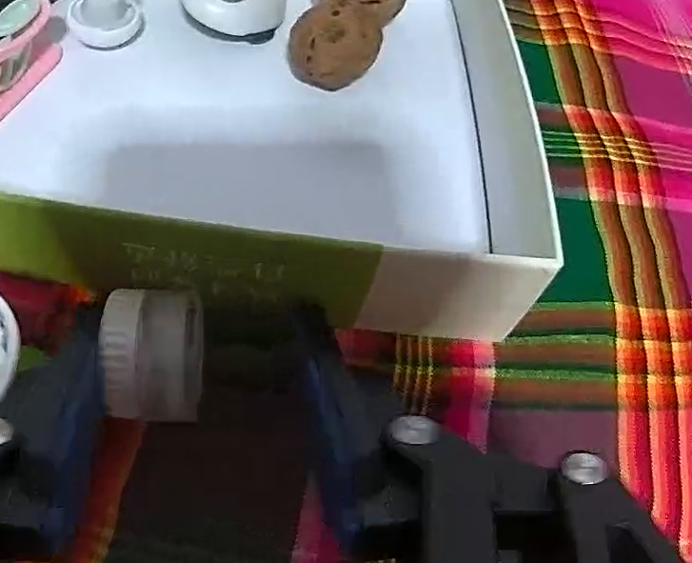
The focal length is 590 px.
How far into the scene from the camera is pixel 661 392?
0.139 metres

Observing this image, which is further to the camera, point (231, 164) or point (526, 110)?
point (231, 164)

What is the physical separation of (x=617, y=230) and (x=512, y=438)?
7.2 centimetres

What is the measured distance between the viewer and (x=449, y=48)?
0.192 m

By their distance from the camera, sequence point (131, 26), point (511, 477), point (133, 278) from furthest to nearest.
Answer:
1. point (131, 26)
2. point (133, 278)
3. point (511, 477)

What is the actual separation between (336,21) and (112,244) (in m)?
0.095

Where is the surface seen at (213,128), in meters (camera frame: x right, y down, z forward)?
(-0.038, -0.044, 0.162)

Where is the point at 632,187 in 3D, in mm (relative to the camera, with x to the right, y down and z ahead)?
(94, -25, 171)

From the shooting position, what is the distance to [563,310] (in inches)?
5.78

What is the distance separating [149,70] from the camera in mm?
171

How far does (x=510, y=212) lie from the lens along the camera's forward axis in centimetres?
14.0

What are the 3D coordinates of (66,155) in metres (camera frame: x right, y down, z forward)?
(-0.079, -0.035, 0.151)

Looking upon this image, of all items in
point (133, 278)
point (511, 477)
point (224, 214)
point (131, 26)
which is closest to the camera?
point (511, 477)

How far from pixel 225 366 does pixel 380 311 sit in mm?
36

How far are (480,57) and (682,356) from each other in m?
0.109

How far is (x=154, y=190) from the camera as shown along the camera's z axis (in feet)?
0.488

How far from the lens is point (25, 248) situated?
116 mm

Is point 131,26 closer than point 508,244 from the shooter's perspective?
No

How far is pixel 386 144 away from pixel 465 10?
65 millimetres

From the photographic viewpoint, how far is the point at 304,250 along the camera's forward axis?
4.20 inches

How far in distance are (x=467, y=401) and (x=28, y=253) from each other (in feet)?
0.347

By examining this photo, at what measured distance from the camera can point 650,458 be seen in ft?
0.427

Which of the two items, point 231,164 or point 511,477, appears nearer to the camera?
point 511,477
